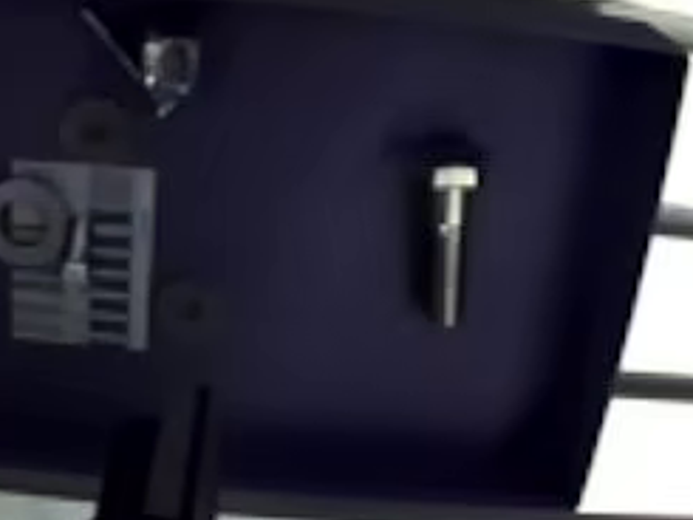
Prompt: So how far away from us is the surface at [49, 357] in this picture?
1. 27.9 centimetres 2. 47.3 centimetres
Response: 1

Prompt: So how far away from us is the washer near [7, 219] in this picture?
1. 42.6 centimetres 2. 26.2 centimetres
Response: 2

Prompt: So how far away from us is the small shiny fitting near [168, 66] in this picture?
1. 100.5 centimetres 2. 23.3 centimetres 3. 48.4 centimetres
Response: 2

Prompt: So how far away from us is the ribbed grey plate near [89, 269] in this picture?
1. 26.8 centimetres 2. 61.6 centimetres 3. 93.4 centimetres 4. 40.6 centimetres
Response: 1

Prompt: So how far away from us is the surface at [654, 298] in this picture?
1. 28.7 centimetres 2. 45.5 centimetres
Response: 1

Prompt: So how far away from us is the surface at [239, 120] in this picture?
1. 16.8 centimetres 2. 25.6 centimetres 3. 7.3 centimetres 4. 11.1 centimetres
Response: 2

